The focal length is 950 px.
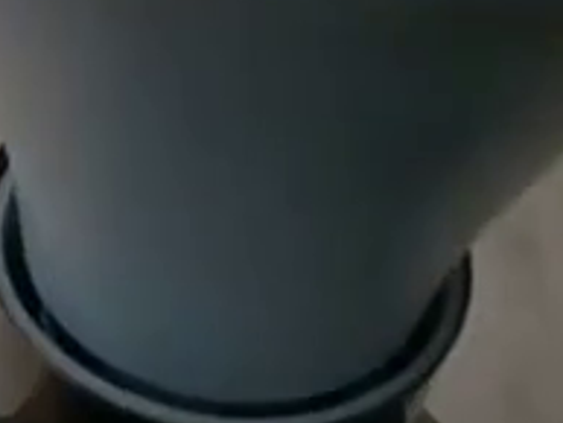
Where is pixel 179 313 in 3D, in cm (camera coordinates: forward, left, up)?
(6.4, 0.7, -0.7)

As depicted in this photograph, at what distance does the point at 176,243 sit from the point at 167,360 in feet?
0.039

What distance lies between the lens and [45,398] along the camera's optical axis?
0.072 metres

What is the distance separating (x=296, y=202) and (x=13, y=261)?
0.027 meters

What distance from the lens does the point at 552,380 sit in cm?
18.7

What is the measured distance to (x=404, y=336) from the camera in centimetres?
7.5

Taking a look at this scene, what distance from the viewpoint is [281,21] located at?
46 millimetres

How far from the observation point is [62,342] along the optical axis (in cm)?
7.0

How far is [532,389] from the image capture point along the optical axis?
7.28 inches

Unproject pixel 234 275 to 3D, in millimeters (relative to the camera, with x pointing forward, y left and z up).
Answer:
(61, 3, -4)

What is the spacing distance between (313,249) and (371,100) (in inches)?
0.50

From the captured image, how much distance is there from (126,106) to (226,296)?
0.052ft

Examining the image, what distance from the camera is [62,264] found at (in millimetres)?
66

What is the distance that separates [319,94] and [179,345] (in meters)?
0.024

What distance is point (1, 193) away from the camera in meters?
0.075

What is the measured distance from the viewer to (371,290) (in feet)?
0.213

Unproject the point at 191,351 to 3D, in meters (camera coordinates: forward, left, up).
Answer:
(0.066, 0.006, -0.010)
